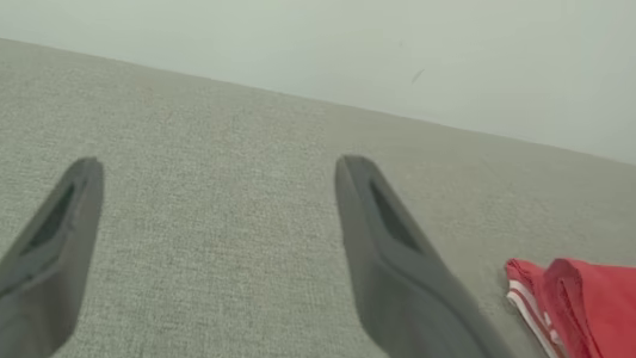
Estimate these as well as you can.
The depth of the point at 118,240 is 28 cm.
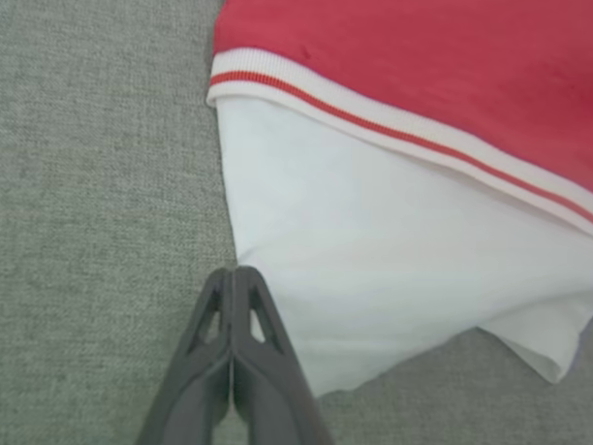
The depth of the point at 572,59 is 21 cm.
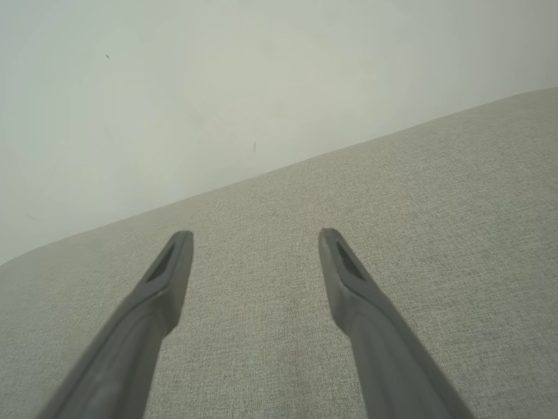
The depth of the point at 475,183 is 28 cm.
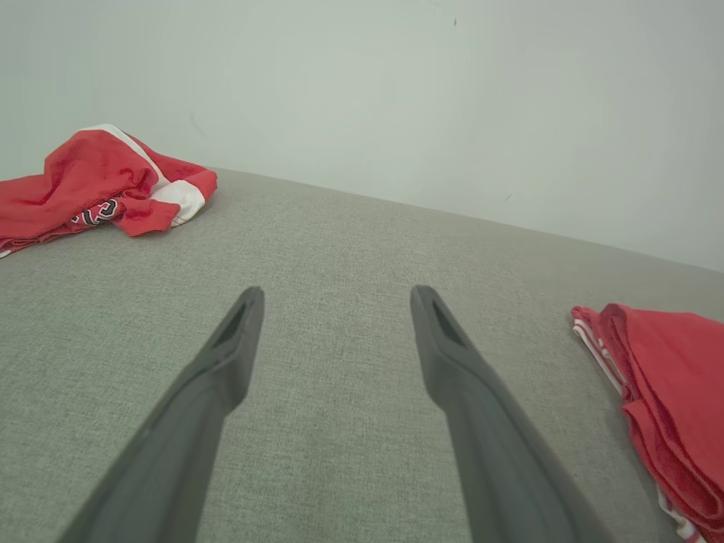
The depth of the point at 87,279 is 26 cm.
